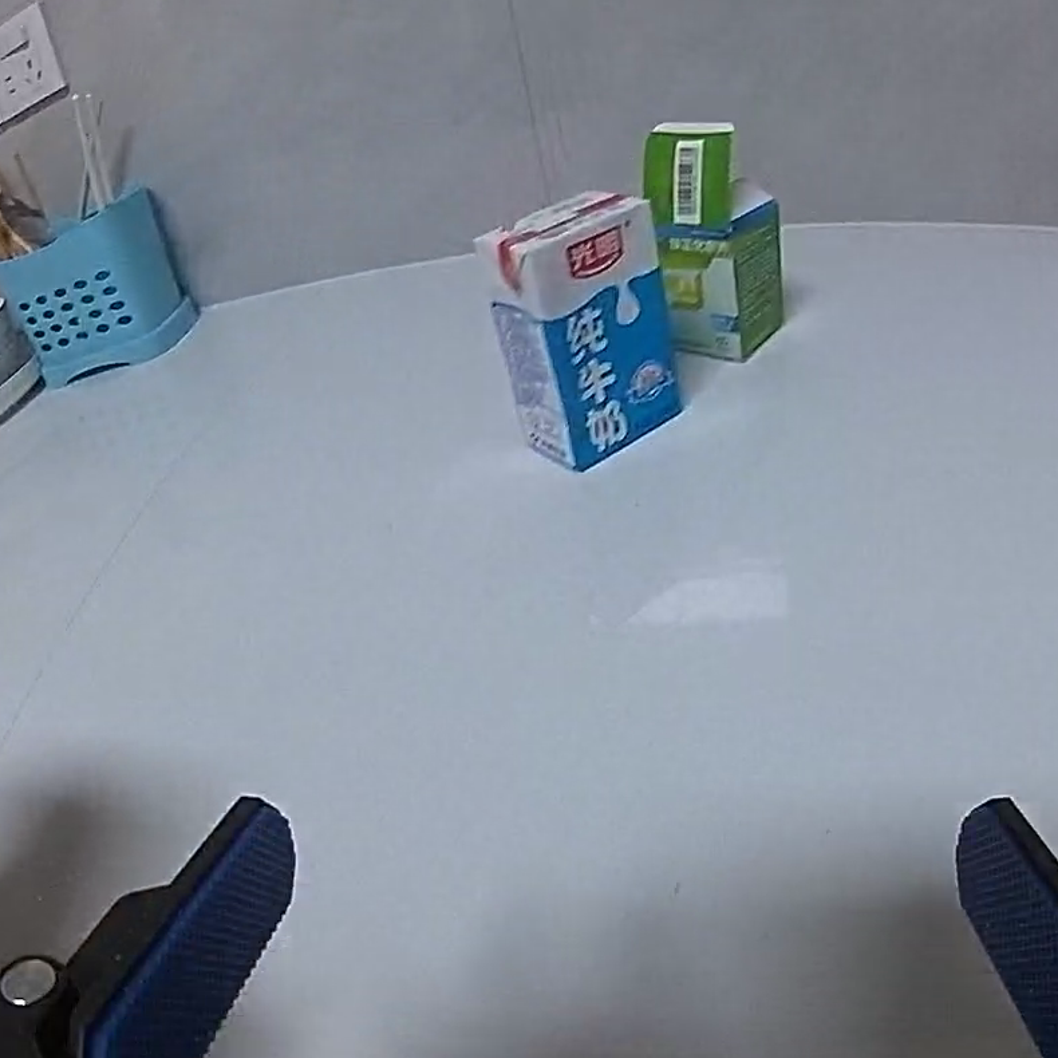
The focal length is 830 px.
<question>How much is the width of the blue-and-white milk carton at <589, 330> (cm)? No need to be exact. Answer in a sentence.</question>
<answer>The blue-and-white milk carton at <589, 330> is roughly 8 cm across.</answer>
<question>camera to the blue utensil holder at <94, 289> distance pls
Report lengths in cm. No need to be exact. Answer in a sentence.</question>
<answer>The estimated depth of the blue utensil holder at <94, 289> from the camera is 52 cm.</answer>
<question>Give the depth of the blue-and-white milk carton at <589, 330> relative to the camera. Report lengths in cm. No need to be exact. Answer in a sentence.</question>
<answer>Relative to the camera, the blue-and-white milk carton at <589, 330> sits at a depth of 33 cm.</answer>
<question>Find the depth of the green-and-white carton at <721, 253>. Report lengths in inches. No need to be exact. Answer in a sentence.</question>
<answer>Along the camera's viewing axis, the green-and-white carton at <721, 253> is 15 in out.</answer>
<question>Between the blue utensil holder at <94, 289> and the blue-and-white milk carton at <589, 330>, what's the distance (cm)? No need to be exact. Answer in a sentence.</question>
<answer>A string stretched from the blue utensil holder at <94, 289> to the blue-and-white milk carton at <589, 330> would measure 47 cm.</answer>
